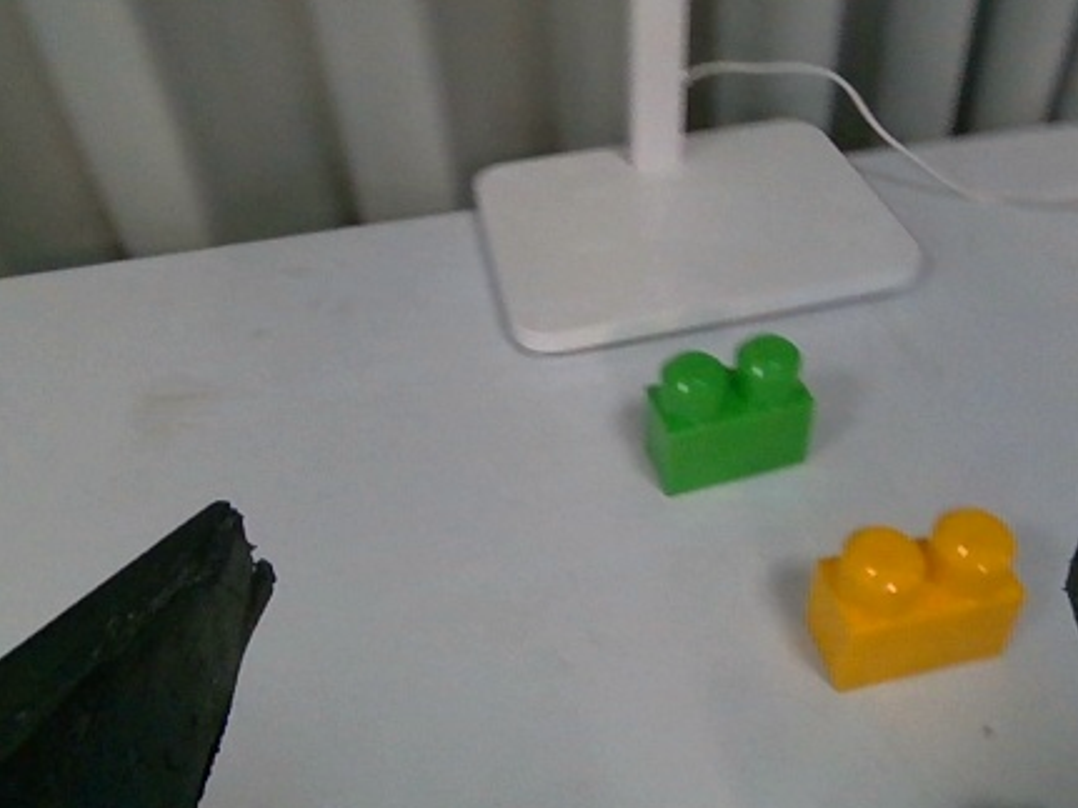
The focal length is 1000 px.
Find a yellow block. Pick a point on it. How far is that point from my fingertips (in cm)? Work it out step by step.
Where the fingertips would meet: at (658, 538), depth: about 10.2 cm
Yellow block: at (919, 596), depth: about 33.0 cm
Ahead = object depth - fingertip depth = 33.0 - 10.2 = 22.8 cm
Right of the fingertips: about 11.0 cm
Down from the fingertips: about 6.1 cm
Total distance = sqrt(ahead^2 + right^2 + down^2) = sqrt(22.8^2 + 11.0^2 + 6.1^2) = 26.0 cm
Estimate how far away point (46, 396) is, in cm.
51.7
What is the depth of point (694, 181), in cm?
60.0
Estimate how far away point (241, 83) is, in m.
0.613
